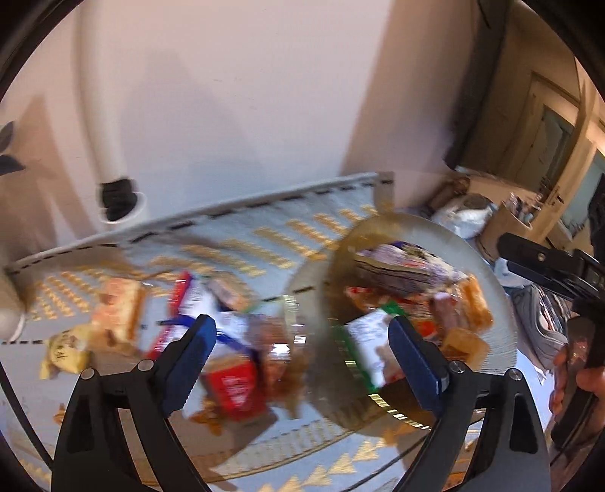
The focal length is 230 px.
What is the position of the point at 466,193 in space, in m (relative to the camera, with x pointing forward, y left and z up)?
(0.417, -0.379, 0.135)

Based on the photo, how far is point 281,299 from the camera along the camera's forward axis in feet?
0.855

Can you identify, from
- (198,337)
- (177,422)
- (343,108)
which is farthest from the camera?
(343,108)

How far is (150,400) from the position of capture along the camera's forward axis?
0.159 feet

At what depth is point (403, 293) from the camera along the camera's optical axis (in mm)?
202

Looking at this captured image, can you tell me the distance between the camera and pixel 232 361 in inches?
6.42

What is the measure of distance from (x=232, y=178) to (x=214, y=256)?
0.098 meters

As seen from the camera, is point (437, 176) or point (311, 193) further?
point (437, 176)

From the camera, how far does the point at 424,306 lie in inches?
8.03

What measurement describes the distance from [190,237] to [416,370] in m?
0.208

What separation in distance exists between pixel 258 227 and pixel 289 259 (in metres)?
0.061

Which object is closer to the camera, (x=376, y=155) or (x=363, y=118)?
(x=363, y=118)

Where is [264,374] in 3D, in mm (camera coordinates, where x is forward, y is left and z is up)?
(166, 28, -97)

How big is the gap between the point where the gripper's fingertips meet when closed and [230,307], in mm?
97

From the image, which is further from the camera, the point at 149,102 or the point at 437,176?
the point at 437,176

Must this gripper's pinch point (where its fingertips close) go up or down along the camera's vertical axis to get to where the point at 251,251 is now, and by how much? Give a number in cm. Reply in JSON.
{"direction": "up", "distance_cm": 3.6}

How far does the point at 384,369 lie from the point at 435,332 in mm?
76

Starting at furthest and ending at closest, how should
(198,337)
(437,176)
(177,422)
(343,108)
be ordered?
(437,176)
(343,108)
(177,422)
(198,337)

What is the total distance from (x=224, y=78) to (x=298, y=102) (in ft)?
0.287

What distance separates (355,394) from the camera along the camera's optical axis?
0.200 m

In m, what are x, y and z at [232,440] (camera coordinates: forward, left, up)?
(0.152, 0.061, -0.169)

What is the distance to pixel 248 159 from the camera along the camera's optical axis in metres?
0.255

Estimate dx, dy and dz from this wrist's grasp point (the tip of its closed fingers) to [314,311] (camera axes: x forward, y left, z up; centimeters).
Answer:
(12.8, -1.7, -3.2)

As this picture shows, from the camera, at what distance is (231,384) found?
15.6 cm

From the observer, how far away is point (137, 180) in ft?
0.691

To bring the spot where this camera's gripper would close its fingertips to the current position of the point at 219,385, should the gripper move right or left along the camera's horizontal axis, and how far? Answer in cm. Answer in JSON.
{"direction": "left", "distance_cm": 6.2}

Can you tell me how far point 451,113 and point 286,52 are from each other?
1.024 ft
